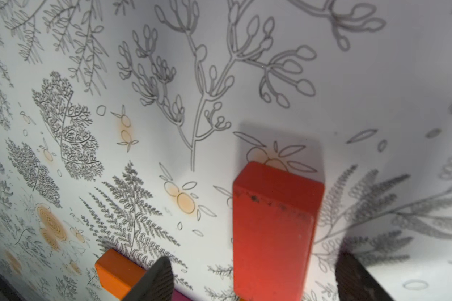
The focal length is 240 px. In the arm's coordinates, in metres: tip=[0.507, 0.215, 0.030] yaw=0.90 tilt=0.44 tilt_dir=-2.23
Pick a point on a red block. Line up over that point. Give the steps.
Red block: at (274, 238)
Spot straight below the gripper: (254, 268)
Offset right in the image ≈ 0.007 m
Offset up in the image ≈ 0.020 m
Image right, in the arm's axes = (cos(yaw), sin(yaw)) = (cos(0.90), sin(0.90)) = (0.622, 0.783)
Image up, in the arm's axes = (-sin(yaw), cos(yaw)) = (-0.783, 0.622)
Move = offset right × image right + offset up × image up = 0.007 × (0.622, 0.783) + 0.020 × (-0.783, 0.622) = (-0.011, 0.018) m
New position = tip + move = (0.507, 0.215) + (-0.011, 0.018) = (0.496, 0.233) m
Distance to move = √((-0.011)² + 0.018²) = 0.021 m
Lined up already (within 0.02 m)? 0.021 ≥ 0.02, so no
